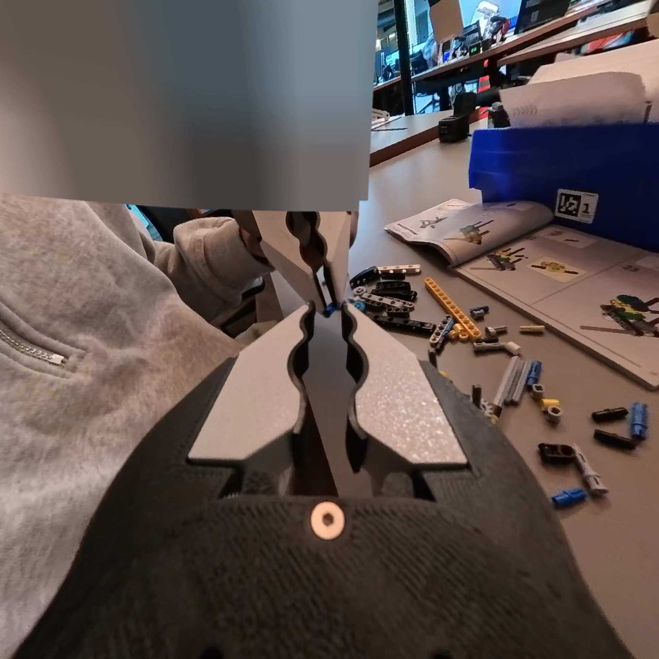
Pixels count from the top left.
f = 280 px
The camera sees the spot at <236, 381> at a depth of 8.5 centimetres.
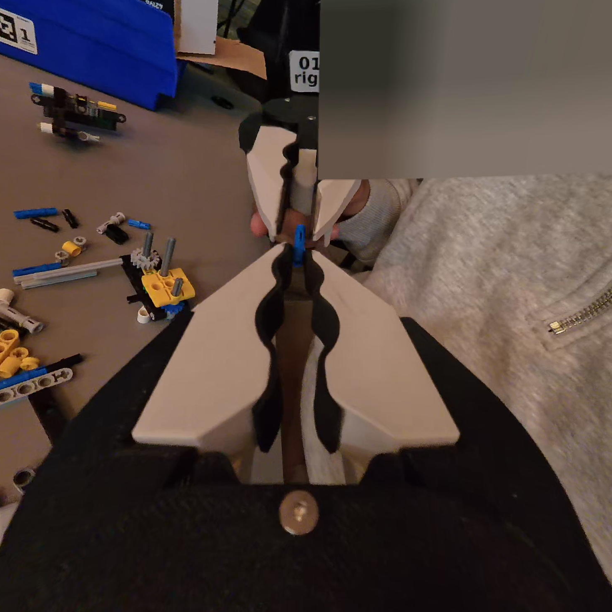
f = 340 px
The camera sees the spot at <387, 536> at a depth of 5.0 centimetres.
